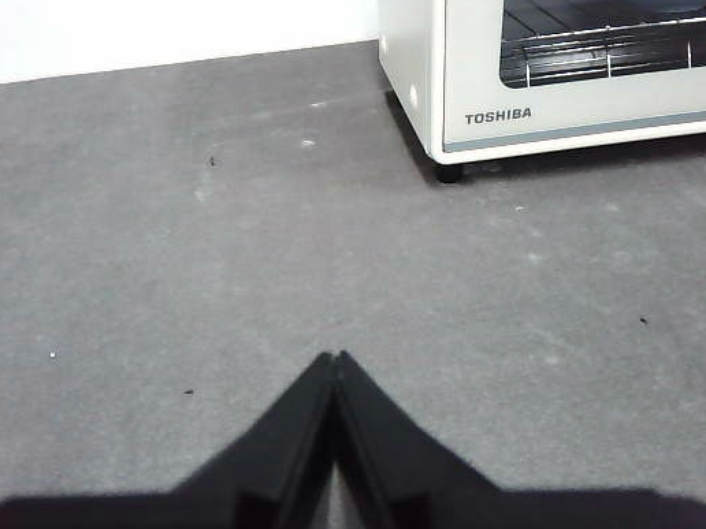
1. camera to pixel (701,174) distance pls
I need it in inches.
16.2 in
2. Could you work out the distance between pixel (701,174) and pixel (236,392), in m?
0.329 m
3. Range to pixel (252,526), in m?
0.062 m
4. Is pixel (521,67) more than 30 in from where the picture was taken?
No
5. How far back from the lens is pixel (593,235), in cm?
36.4 cm
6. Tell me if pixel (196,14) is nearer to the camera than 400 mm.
No
